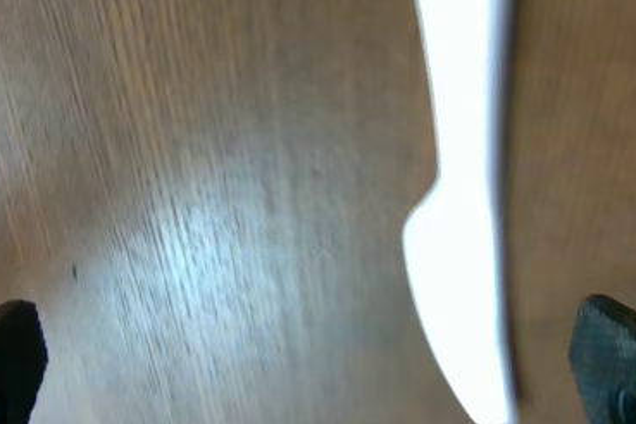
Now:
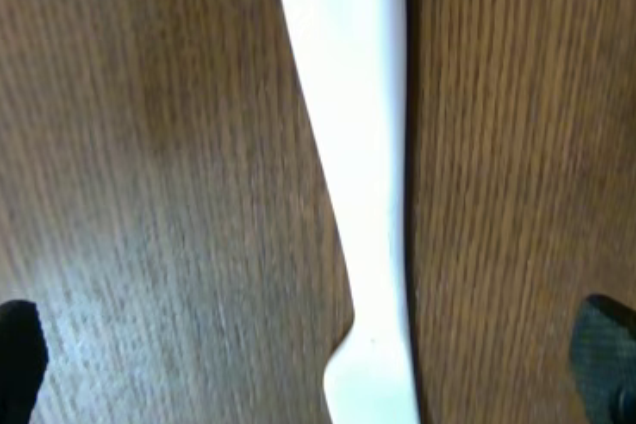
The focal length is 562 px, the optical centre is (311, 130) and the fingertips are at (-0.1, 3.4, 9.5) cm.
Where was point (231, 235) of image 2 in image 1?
[331, 78]
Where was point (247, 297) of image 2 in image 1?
[341, 142]
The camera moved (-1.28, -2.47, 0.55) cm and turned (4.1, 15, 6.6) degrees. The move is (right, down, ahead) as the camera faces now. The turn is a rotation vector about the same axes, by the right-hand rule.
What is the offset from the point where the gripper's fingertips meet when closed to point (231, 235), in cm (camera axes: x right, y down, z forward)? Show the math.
In image 1: (331, 78)
Lens distortion: small
Corrected for the turn = (331, 78) rotated by (-4.1, -15, -6.6) degrees = (178, 124)
Shift in y = 124 − 235 = -111 px
Pixels from centre = 124 − 130 = -6 px
Depth = (focal length × move down − pixels from centre × move ahead) ÷ shift = (562 × (-2.47) − (-6) × 0.55) ÷ (-111) = (-1388.14 − (-3.3)) ÷ (-111) = -1384.84 ÷ (-111) = 12.5 cm
Right of the camera = (x − centre x) × depth ÷ focal length = (231 − 311) × 12.5 ÷ 562 = -1.8 cm
Down from the camera = (y − centre y) × depth ÷ focal length = (235 − 130) × 12.5 ÷ 562 = 2.3 cm
Offset = (right, down, depth) − fingertips = (-1.8, 2.3, 12.5) − (-0.1, 3.4, 9.5) = (-1.7, -1.1, 3.0) cm
Between the fingers? no
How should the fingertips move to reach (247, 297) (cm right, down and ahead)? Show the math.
In image 1: (341, 142)
Lens distortion: small
Corrected for the turn = (341, 142) rotated by (-4.1, -15, -6.6) degrees = (196, 188)
Shift in y = 188 − 297 = -109 px
Pixels from centre = 188 − 130 = 58 px
Depth = (focal length × move down − pixels from centre × move ahead) ÷ shift = (562 × (-2.47) − 58 × 0.55) ÷ (-109) = (-1388.14 − 31.9) ÷ (-109) = -1420.04 ÷ (-109) = 13.0 cm
Right of the camera = (x − centre x) × depth ÷ focal length = (247 − 311) × 13.0 ÷ 562 = -1.5 cm
Down from the camera = (y − centre y) × depth ÷ focal length = (297 − 130) × 13.0 ÷ 562 = 3.9 cm
Offset = (right, down, depth) − fingertips = (-1.5, 3.9, 13.0) − (-0.1, 3.4, 9.5) = (-1.4, 0.5, 3.5) cm
Between the fingers? no
